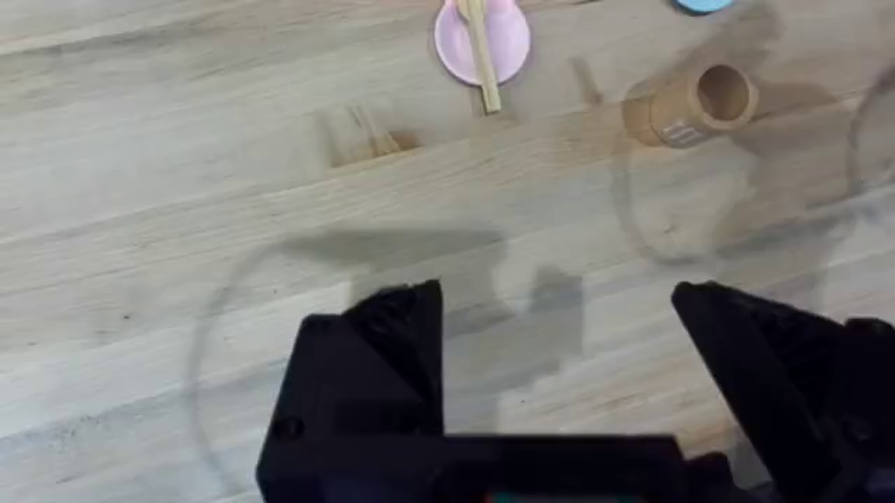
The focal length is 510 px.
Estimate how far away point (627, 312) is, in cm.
43.8
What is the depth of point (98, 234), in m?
0.382
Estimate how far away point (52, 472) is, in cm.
37.4
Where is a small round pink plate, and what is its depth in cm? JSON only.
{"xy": [508, 25], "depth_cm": 42.2}
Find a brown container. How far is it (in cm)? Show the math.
Location: (704, 105)
Edge pixels: (686, 73), (717, 134)
Apparent size = √((717 − 686)² + (134 − 73)²) = 68 px
Physical size ≈ 5.3 cm
Distance from the camera = focal length × physical size ÷ apparent size = 510 × 5.3 ÷ 68 = 39.8 cm
